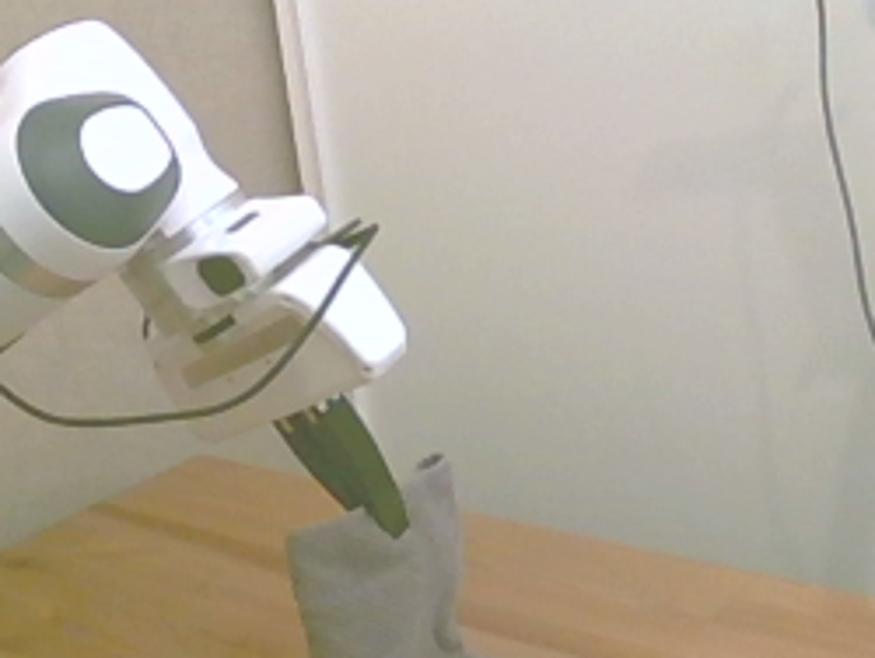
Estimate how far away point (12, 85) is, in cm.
72.9
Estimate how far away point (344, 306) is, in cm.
73.8
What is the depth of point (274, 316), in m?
0.771
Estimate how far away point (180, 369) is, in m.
0.861
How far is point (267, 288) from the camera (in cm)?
74.1
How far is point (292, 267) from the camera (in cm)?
74.2
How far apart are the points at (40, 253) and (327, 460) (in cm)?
23.0
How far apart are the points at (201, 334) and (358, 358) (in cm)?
10.8
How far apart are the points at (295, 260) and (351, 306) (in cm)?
4.0
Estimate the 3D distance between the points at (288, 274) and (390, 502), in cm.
17.3
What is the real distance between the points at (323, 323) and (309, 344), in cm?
3.0
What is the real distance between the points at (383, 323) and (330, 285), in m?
0.036
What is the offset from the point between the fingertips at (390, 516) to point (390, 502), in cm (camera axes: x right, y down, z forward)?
0.0, -1.0, -0.9
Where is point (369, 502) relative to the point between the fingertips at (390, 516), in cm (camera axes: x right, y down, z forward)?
-1.2, -1.1, -1.6
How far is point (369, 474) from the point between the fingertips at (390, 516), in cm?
3.5
